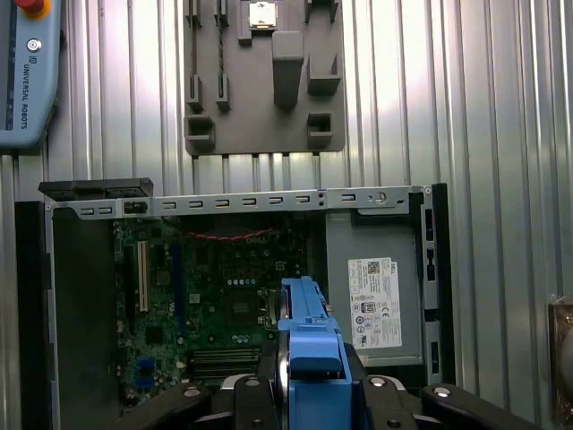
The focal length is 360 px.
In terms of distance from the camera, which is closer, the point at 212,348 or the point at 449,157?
the point at 212,348

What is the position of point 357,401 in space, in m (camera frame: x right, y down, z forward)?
(0.023, 0.058, 0.112)

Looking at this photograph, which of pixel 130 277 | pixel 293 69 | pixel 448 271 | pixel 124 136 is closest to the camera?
pixel 448 271

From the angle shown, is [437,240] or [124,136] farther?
[124,136]

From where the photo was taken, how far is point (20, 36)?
16.92 inches

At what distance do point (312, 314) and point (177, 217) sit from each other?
0.587 ft

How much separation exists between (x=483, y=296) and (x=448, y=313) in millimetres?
216

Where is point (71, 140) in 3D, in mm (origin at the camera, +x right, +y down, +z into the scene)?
(-286, -105, 465)

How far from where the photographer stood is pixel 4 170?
0.462 meters

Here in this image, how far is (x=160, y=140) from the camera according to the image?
0.467 metres

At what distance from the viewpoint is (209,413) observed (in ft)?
0.328

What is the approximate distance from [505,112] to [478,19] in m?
0.132

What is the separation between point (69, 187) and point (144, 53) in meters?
0.253

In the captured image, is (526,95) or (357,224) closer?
(357,224)

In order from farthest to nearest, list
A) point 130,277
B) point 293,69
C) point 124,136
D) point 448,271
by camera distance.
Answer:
1. point 124,136
2. point 130,277
3. point 293,69
4. point 448,271

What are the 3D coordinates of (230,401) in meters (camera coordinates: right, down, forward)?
(-0.016, 0.054, 0.104)

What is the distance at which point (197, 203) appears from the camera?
290 millimetres

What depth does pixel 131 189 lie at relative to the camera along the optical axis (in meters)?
0.308

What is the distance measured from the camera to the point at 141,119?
18.41 inches

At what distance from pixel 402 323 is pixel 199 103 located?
34.3 cm

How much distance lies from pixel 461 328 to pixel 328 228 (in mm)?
287

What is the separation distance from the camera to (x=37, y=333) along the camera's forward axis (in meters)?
0.288

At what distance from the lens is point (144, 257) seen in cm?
43.3
